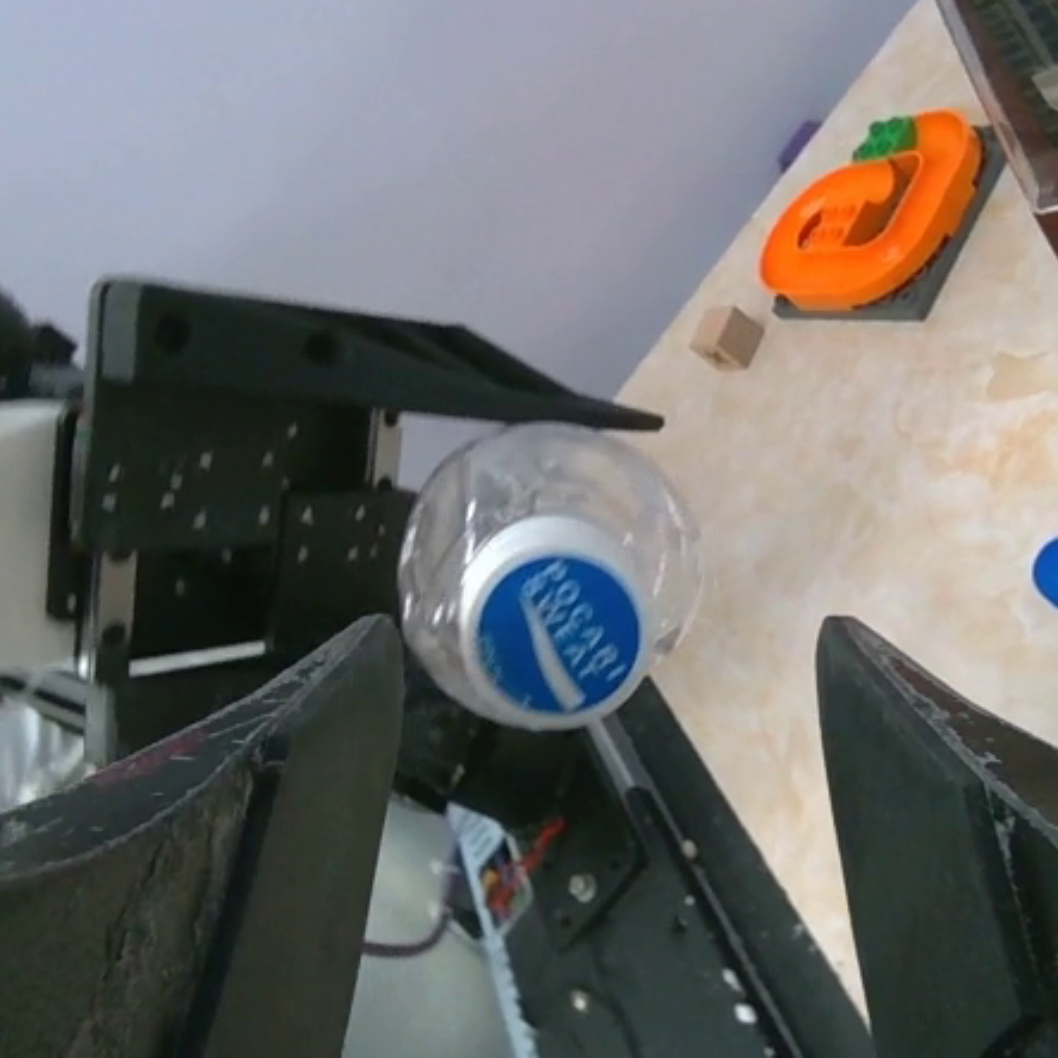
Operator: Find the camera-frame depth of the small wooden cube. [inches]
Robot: 26.1
